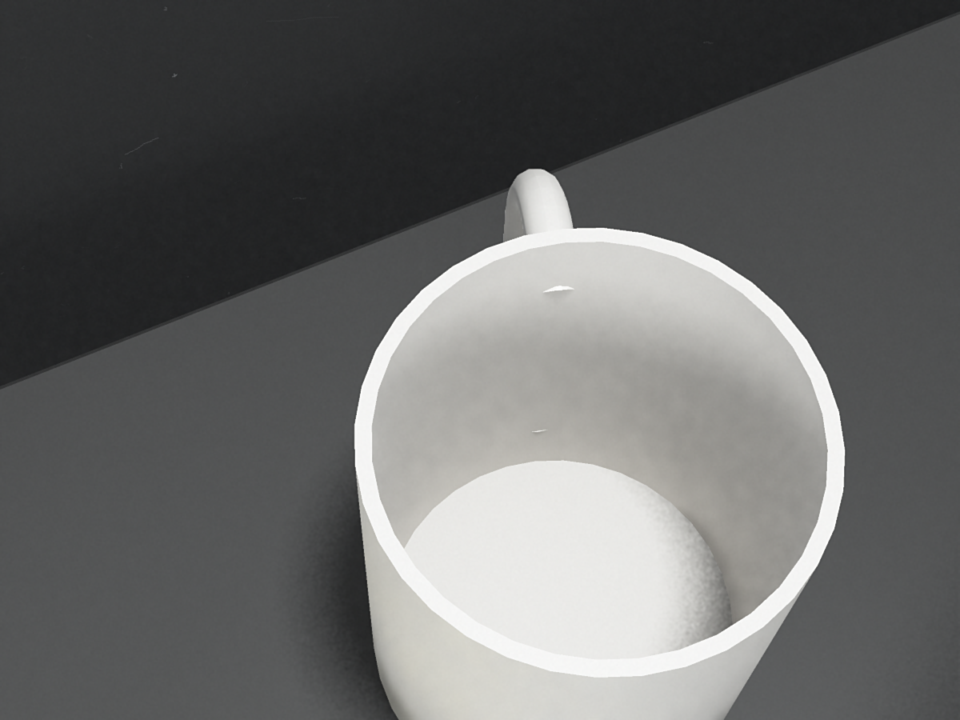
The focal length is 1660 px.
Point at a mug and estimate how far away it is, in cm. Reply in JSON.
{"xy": [588, 478], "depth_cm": 40.3}
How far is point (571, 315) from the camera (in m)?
0.339
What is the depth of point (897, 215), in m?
0.444
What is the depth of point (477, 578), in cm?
39.1
